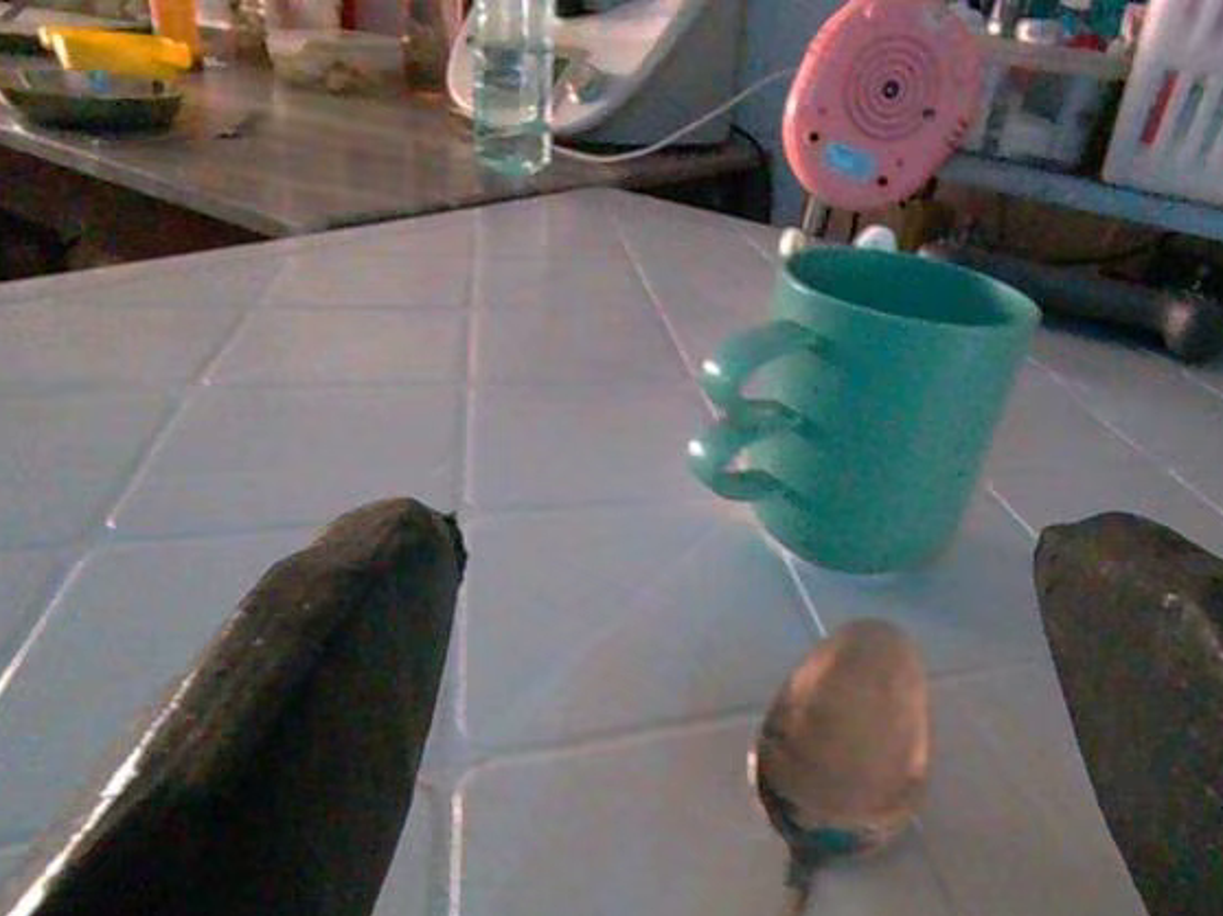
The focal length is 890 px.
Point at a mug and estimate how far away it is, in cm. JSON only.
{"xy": [875, 406], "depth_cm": 24.7}
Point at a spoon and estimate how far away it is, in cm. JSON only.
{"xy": [836, 781], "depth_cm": 19.5}
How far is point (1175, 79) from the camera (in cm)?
56.2
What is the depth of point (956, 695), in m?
0.24
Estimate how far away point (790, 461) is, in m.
0.27
